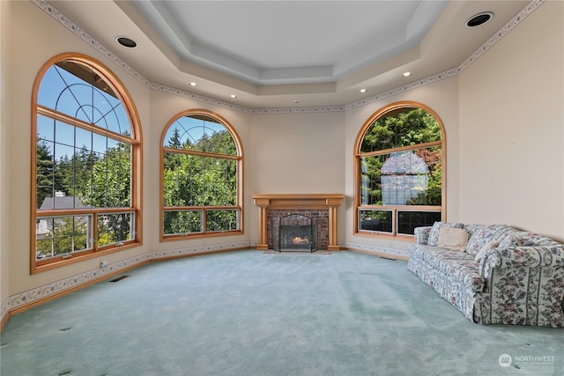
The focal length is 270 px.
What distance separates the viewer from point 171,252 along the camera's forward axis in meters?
5.17

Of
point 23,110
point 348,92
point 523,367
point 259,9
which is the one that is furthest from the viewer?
point 348,92

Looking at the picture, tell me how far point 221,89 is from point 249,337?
456 centimetres

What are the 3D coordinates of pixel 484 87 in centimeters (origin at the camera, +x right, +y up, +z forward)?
(297, 147, 389)

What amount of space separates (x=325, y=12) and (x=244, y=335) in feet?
13.5

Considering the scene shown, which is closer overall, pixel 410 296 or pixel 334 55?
pixel 410 296

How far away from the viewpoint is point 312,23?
396cm

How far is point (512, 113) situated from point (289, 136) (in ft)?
13.3

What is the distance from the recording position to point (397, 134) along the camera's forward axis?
5.40 metres

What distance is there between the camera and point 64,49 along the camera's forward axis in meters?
3.25

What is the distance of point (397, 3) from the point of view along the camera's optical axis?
355cm

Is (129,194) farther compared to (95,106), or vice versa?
(129,194)

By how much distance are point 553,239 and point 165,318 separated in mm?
4037

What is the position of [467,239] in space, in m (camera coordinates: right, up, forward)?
(2.64, -0.74, 3.77)

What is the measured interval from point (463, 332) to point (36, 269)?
4.34m

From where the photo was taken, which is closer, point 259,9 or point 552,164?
point 552,164

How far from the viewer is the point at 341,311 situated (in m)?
2.73

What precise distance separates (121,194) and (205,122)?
231 centimetres

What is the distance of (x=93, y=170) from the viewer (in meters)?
3.89

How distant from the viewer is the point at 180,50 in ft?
14.1

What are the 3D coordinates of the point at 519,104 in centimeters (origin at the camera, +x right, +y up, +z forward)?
(291, 103, 325)

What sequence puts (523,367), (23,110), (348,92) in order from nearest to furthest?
1. (523,367)
2. (23,110)
3. (348,92)

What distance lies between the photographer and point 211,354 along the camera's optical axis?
6.51 ft
